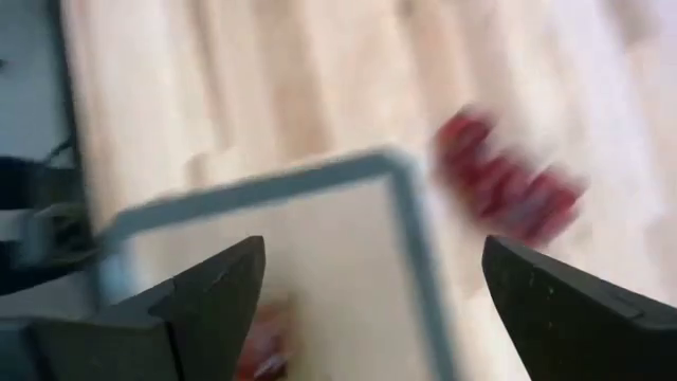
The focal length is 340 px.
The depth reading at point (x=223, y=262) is 3.3 inches.
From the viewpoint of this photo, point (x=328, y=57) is 12.4 inches away.
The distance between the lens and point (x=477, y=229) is 11.3 inches.
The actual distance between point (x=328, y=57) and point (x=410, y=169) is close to 5.1 inches.
